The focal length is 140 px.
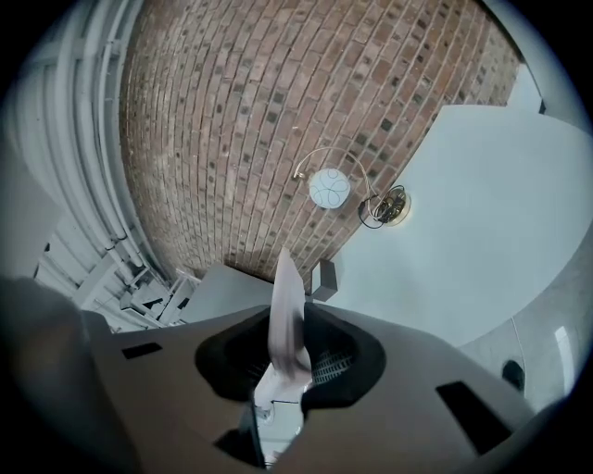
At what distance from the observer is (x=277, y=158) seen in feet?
1.81

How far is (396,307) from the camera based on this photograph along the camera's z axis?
12.57 inches

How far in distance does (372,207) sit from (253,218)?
61.1 centimetres

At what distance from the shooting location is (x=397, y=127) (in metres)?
0.39

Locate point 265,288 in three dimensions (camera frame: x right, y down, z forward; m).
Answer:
(-0.225, 0.397, 0.996)

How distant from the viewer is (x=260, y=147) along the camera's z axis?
1.741ft

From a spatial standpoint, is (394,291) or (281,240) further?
(281,240)

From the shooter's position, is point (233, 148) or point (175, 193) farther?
point (175, 193)

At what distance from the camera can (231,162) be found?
1.913ft

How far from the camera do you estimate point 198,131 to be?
496 mm

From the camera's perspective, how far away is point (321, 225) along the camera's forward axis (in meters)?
0.73

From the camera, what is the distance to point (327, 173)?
0.41 m

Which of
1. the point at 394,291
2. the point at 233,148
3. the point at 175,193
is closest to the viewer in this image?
the point at 394,291

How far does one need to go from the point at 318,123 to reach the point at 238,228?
0.70 meters

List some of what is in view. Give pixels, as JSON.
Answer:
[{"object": "calculator", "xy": [285, 305]}]

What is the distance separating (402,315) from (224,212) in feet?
3.02

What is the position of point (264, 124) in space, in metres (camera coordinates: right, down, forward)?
(-0.124, -0.441, 0.469)

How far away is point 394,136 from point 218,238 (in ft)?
3.75
